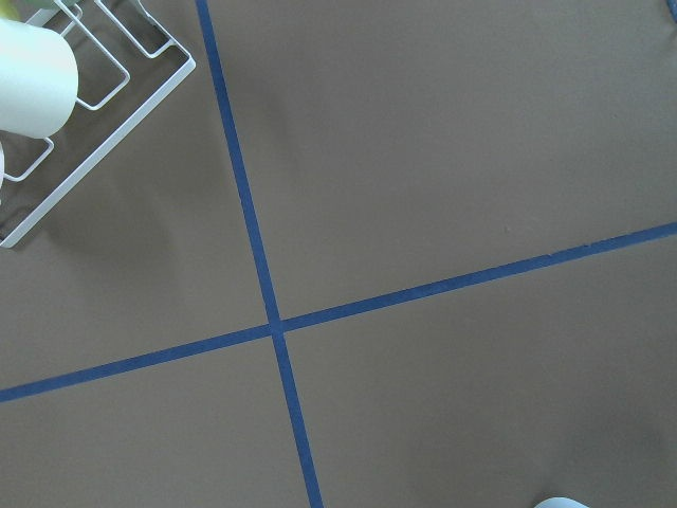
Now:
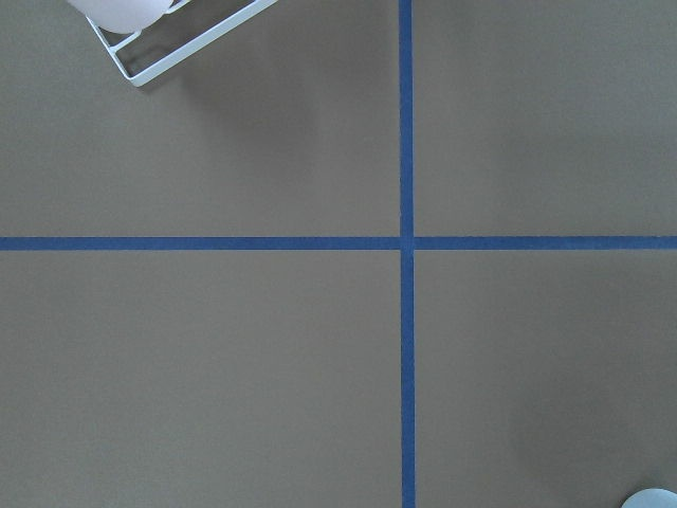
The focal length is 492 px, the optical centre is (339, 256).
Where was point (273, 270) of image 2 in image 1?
[162, 382]
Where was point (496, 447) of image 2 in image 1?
[399, 495]
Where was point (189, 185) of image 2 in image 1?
[72, 323]
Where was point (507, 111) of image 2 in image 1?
[336, 191]
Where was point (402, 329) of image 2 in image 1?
[289, 407]
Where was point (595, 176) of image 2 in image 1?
[426, 228]
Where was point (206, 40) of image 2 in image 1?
[62, 193]
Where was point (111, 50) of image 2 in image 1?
out of view
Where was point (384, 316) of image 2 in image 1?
[270, 400]
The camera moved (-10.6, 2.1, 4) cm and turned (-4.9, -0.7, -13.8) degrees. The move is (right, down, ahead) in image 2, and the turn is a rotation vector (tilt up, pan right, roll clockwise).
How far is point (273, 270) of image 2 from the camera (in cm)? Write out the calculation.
Match in image 1: (162, 382)
Lens distortion: small
Corrected for the turn = (162, 382) rotated by (4.9, 0.7, 13.8) degrees = (152, 294)
Shift in x = 152 − 273 = -121 px
Pixels from centre = 152 − 339 = -187 px
Depth = (focal length × move right − pixels from centre × move ahead) / shift = (492 × (-10.6) − (-187) × 4) / (-121) = (-5215.2 − (-748)) / (-121) = -4467.2 / (-121) = 36.9 cm
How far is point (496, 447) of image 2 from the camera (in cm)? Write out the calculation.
Match in image 1: (399, 495)
Lens distortion: small
Corrected for the turn = (399, 495) rotated by (4.9, 0.7, 13.8) degrees = (351, 453)
Shift in x = 351 − 496 = -145 px
Pixels from centre = 351 − 339 = 12 px
Depth = (focal length × move right − pixels from centre × move ahead) / shift = (492 × (-10.6) − 12 × 4) / (-145) = (-5215.2 − 48) / (-145) = -5263.2 / (-145) = 36.3 cm
